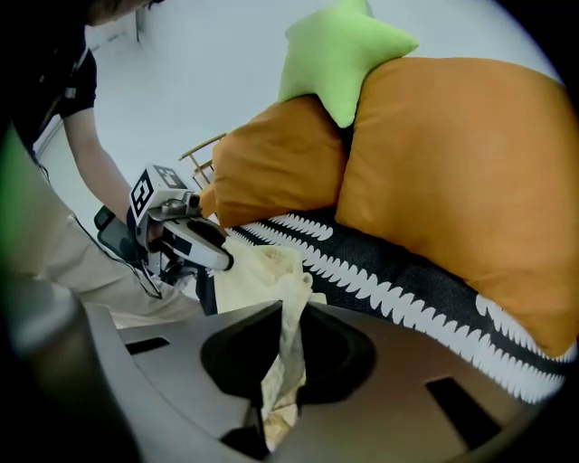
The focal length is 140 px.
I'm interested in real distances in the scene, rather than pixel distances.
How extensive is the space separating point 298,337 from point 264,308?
43mm

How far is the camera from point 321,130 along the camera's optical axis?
0.273 metres

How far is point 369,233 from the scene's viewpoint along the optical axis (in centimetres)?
22.4

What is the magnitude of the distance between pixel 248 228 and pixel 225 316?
0.368 m

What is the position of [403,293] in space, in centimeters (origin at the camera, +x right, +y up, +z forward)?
(14.8, -8.3, 14.1)

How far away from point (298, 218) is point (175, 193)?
0.273m

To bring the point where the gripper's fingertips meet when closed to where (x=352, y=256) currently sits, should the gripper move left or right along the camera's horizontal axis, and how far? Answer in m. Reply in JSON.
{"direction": "right", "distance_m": 0.111}

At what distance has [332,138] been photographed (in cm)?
27.8

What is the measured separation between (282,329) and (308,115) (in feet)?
1.300

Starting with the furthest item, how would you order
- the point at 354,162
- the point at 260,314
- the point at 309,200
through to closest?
the point at 309,200, the point at 354,162, the point at 260,314

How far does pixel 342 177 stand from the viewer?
1.010ft

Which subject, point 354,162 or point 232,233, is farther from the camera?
point 232,233

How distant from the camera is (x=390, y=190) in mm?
174

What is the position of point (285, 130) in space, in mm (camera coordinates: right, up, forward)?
(-15, 246, 292)

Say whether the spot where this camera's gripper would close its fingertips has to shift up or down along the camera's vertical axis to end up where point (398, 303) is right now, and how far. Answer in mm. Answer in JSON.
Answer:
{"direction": "down", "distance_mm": 41}

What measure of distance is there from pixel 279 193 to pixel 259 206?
0.078 m

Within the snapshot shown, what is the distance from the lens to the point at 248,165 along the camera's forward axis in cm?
36.1

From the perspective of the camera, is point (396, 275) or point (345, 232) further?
point (345, 232)

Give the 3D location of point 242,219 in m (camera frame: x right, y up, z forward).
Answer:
(-0.163, 0.037, 0.432)

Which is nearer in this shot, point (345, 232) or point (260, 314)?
point (260, 314)

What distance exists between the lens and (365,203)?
214 mm

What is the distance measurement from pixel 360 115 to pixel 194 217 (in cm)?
35.7

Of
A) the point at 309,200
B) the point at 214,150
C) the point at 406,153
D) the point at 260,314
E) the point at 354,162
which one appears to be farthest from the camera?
the point at 214,150

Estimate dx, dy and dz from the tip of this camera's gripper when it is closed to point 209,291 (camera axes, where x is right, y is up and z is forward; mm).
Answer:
(-200, -101, 191)

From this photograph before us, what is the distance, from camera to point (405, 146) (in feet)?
0.488

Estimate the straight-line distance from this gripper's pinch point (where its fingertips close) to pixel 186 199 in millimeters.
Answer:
197

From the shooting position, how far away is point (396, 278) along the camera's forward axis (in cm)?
16.0
